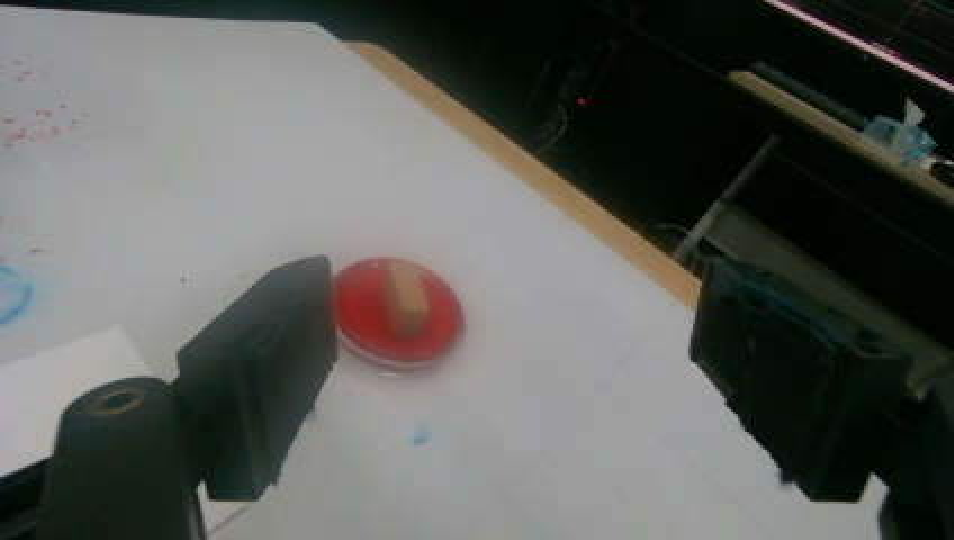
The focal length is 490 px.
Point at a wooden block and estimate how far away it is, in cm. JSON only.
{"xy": [406, 295], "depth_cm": 25.0}
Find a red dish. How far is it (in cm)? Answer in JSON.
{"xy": [399, 354], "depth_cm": 24.9}
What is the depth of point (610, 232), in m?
0.500
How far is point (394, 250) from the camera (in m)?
0.330
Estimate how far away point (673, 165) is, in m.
1.677
